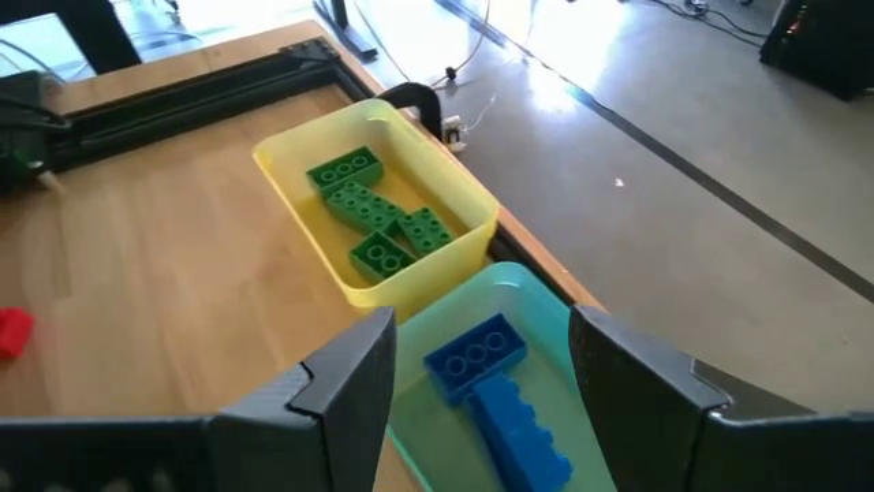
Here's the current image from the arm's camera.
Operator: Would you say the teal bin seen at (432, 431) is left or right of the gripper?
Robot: left
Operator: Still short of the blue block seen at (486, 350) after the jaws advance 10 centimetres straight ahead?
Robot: yep
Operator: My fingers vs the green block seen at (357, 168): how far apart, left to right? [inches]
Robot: 3.8 inches left
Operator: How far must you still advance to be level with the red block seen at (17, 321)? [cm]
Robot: ~18.9 centimetres
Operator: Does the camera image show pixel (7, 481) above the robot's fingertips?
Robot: nope
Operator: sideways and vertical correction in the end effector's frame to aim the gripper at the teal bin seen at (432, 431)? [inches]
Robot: 0.8 inches left; 6.3 inches down
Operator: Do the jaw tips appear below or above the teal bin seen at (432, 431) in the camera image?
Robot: above
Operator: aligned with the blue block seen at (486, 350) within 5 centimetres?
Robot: nope
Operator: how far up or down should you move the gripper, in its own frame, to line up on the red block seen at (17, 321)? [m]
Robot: 0.111 metres down
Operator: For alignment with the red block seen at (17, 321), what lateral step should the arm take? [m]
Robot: 0.330 metres left
